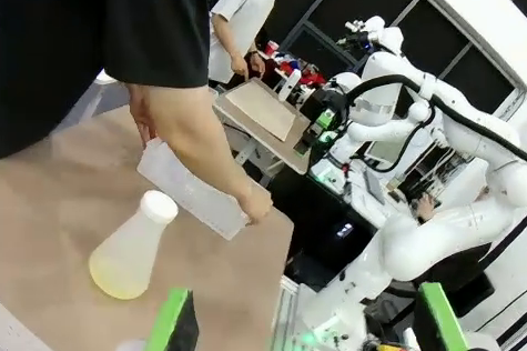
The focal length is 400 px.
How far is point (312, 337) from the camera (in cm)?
101.7
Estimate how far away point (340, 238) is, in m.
3.08
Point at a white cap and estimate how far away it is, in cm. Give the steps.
Location: (158, 204)
Opposite edges: (143, 197), (174, 217)
Size in the image = √((174 - 143)² + (217 - 197)²) = 37 px
True size ≈ 5.1 cm
Distance from the camera = focal length · true size / size in the image = 400 · 5.1 / 37 = 55.1 cm
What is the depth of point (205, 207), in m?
0.86
